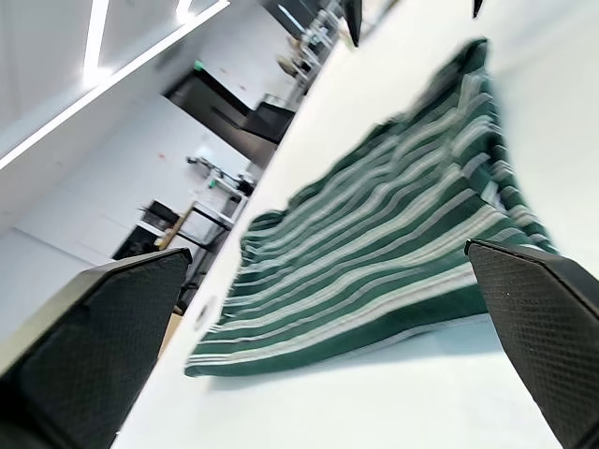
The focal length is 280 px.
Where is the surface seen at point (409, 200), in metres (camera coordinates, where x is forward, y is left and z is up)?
(0.236, -0.084, 0.033)

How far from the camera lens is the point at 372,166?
333 millimetres

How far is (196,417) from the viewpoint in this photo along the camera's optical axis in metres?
0.30

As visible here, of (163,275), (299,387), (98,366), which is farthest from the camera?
(299,387)

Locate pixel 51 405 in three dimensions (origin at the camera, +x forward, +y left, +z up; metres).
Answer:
(0.048, 0.045, -0.029)

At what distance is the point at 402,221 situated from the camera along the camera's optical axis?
22.7 centimetres

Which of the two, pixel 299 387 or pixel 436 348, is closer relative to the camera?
pixel 436 348

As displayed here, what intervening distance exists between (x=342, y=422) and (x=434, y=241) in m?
0.13

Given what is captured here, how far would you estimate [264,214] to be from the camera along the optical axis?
1.721 ft

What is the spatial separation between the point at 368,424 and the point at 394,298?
72 mm

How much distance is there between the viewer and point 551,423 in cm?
6.5

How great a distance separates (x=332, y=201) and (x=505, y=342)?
0.29 meters

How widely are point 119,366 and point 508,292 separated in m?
0.10

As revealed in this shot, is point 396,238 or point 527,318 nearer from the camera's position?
point 527,318

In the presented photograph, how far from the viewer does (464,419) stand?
0.420 feet

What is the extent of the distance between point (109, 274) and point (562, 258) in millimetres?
104

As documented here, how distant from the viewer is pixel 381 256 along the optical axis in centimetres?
22.3

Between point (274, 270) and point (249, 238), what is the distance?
0.17m

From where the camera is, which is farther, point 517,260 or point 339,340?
point 339,340

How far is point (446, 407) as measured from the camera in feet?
0.45

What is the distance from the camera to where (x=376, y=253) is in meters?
0.23

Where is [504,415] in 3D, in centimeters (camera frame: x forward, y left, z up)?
(12.0, -8.3, -7.5)

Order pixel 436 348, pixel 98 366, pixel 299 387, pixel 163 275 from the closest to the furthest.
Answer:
pixel 98 366 → pixel 163 275 → pixel 436 348 → pixel 299 387
